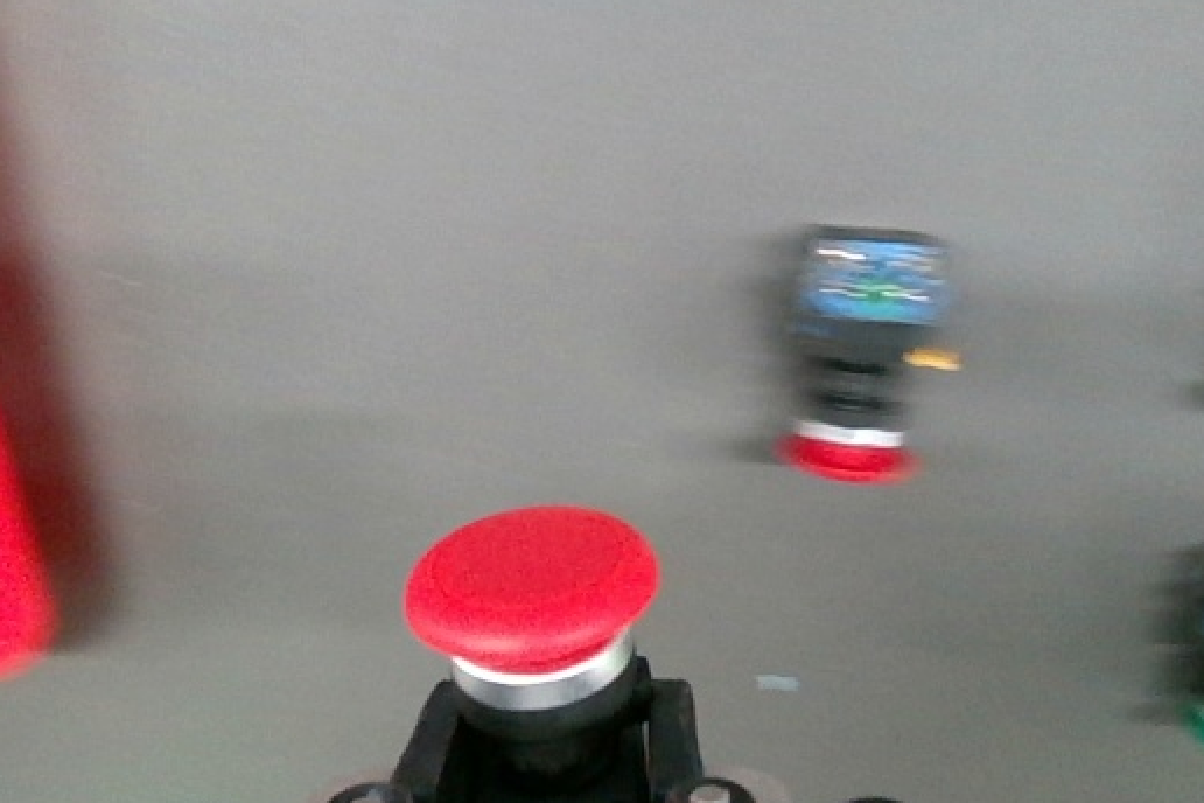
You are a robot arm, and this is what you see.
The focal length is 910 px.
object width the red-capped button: 4.1cm
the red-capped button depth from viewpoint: 14.4cm
